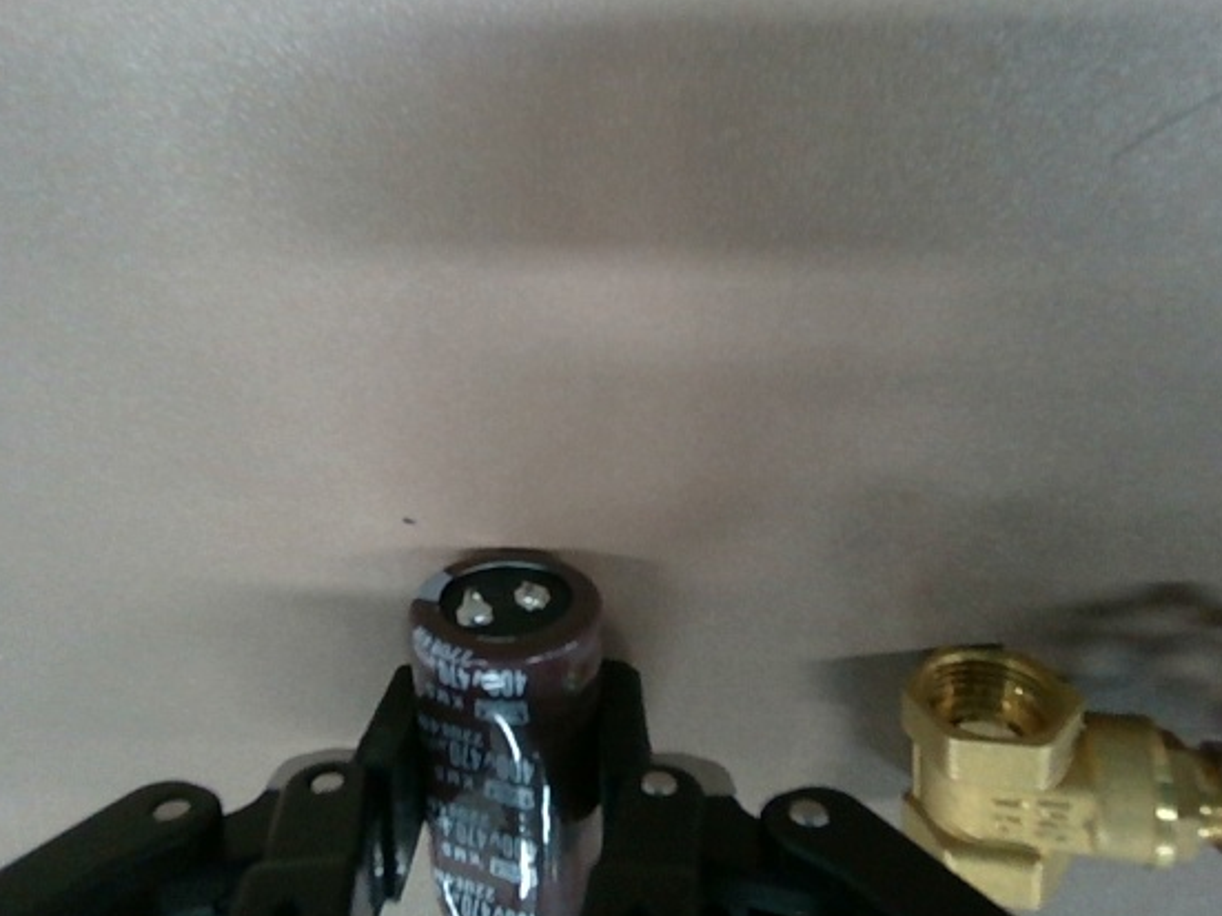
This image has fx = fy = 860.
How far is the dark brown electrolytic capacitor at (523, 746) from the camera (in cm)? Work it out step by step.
True size ~ 2.7 cm
Opposite edges: (424, 746), (593, 746)
Apparent size = 593 - 424 = 169 px
Distance from the camera = focal length * true size / apparent size = 860 * 2.7 / 169 = 13.7 cm
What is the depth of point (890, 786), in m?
0.163
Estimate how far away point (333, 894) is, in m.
0.088
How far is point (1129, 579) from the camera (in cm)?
14.4
